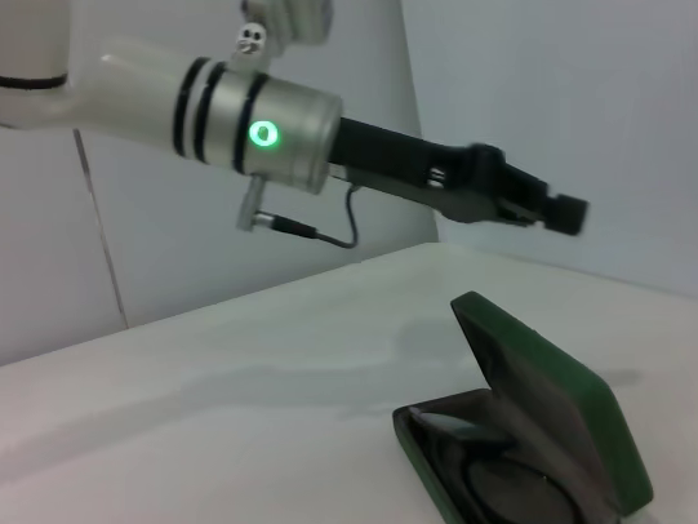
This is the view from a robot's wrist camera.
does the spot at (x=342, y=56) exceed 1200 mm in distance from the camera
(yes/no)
no
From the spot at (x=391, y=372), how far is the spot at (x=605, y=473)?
249 mm
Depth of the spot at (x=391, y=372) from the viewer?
568 mm
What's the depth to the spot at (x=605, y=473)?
331 mm
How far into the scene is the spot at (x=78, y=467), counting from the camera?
498 mm
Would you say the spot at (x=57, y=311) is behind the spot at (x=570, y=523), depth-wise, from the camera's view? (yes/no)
yes
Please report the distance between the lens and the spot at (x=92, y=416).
571 mm
